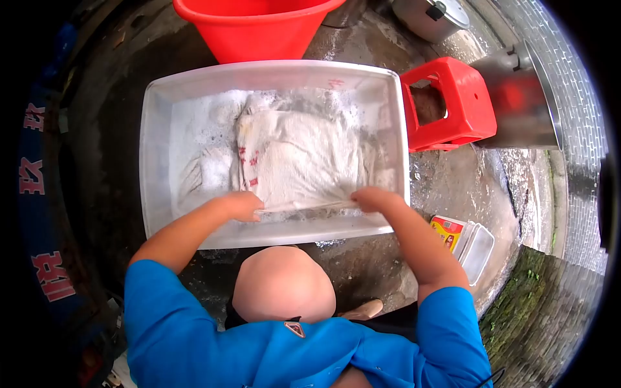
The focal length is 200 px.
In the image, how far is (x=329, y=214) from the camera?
1.930 ft

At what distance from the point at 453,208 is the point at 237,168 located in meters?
0.892

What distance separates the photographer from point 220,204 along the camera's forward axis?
371 mm

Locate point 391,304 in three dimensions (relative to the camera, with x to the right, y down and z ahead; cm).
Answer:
(36.4, 46.5, 77.4)

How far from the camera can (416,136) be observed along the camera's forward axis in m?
0.590

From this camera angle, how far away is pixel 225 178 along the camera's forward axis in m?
0.526

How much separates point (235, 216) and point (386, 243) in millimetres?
533

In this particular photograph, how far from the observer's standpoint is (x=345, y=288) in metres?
0.690

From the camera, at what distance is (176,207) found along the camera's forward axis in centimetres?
49.9

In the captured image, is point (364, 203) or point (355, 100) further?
point (355, 100)

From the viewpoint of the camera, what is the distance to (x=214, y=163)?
507 millimetres

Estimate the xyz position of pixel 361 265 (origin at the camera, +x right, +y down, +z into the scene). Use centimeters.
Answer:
(18.1, 22.8, 68.3)

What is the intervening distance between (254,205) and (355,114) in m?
0.392

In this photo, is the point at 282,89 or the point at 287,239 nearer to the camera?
the point at 287,239

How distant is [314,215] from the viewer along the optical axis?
1.873 ft

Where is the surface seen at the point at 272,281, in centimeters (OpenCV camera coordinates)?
(-5.2, 10.6, 25.2)

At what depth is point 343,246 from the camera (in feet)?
2.161

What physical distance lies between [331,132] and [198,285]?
69.2 cm

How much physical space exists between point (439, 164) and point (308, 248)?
62.9 centimetres

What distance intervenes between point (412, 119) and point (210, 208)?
2.118 ft
